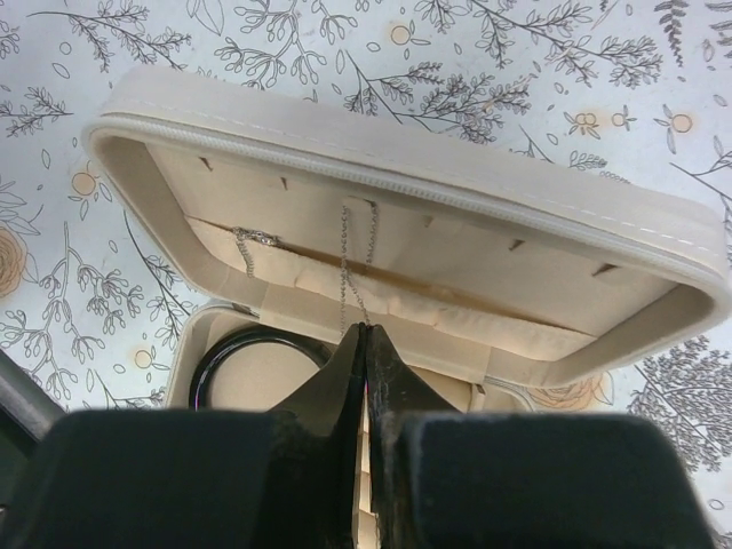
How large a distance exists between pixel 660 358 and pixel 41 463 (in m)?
0.23

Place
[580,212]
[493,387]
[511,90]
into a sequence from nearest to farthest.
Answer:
1. [580,212]
2. [493,387]
3. [511,90]

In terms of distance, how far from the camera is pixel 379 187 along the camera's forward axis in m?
0.09

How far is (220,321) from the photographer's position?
8.10 inches

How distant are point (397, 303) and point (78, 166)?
0.18 metres

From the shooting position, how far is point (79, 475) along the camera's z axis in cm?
3.2

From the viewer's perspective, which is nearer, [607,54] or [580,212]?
[580,212]

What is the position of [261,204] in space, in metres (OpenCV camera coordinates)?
(-0.033, -0.023, 0.137)

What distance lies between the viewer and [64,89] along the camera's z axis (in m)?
0.22

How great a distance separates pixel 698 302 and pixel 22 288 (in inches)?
11.19

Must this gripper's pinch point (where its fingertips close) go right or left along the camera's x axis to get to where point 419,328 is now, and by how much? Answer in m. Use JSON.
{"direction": "right", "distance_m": 0.021}

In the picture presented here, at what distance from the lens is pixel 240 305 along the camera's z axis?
192 mm

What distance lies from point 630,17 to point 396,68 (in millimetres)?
108

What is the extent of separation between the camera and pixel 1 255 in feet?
0.75

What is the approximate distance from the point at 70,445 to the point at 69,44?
0.872ft

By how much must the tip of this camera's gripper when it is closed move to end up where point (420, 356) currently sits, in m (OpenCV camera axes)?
(0.021, 0.013, 0.035)

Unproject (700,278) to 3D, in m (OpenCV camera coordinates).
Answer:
(0.069, 0.000, 0.092)

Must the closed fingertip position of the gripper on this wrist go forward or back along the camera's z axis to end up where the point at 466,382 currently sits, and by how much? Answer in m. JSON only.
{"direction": "forward", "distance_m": 0.036}

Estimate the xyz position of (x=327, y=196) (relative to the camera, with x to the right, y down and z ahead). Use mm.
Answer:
(-12, -23, 123)

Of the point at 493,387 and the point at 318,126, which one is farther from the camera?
the point at 493,387

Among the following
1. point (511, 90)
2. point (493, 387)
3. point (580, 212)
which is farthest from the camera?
point (511, 90)

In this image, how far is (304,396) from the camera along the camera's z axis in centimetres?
8.8

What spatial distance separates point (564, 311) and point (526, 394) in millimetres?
56

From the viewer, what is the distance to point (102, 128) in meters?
0.10

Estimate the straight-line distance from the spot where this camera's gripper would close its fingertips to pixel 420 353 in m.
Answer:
0.04

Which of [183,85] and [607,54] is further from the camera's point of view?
[607,54]

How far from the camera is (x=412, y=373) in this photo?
0.333ft
